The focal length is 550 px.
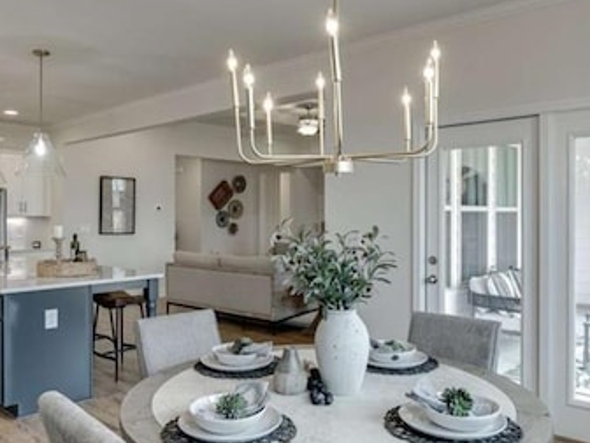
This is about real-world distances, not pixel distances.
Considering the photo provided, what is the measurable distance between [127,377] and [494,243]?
3.10 meters

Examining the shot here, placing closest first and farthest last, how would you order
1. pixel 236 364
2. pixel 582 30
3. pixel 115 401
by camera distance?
pixel 236 364 < pixel 582 30 < pixel 115 401

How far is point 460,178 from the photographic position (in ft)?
12.6

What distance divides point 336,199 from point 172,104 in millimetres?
2356

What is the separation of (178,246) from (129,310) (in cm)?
234

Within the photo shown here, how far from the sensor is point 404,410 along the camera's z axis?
5.59 feet

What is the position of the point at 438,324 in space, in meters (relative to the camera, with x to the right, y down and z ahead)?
(0.68, 0.49, 2.71)

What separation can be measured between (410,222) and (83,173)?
562cm

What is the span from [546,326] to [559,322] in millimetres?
72

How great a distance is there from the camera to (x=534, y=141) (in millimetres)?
3495

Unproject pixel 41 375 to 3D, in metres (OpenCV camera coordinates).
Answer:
(-1.77, 1.07, 3.77)

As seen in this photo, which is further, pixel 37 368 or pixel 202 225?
pixel 202 225

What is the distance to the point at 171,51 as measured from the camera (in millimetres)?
4386

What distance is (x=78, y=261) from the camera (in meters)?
4.43

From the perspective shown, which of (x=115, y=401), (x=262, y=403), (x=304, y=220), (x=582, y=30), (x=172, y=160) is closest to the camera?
(x=262, y=403)

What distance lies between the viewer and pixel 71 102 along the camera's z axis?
637 cm

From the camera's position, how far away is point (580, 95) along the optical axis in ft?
10.7

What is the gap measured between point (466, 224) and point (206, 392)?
97.2 inches

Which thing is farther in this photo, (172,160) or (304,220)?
(304,220)

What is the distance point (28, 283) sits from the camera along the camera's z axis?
3.82 m

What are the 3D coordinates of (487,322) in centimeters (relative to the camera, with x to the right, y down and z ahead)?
(85, 45, 253)

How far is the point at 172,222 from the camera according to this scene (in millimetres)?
9008

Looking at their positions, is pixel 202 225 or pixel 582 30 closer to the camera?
pixel 582 30
